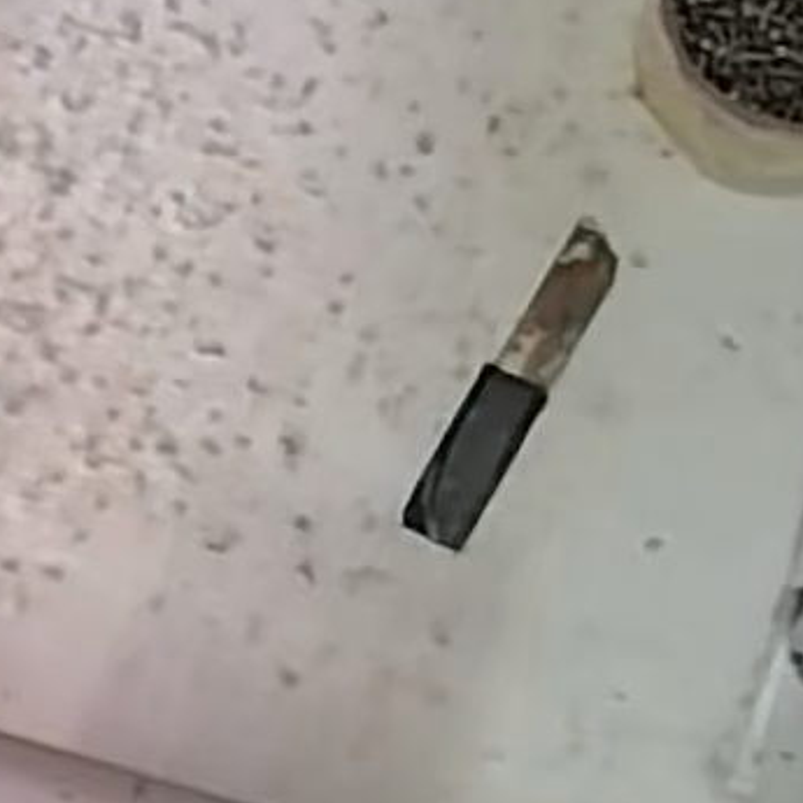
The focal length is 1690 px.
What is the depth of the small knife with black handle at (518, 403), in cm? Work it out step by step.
Edges: (602, 230), (426, 539)
Real size ≈ 10.2 cm
Size in pixels = √((602 − 426)² + (539 − 230)²) = 356 px
Depth = focal length × real size / size in pixels = 1690 × 10.2 / 356 = 48.4 cm
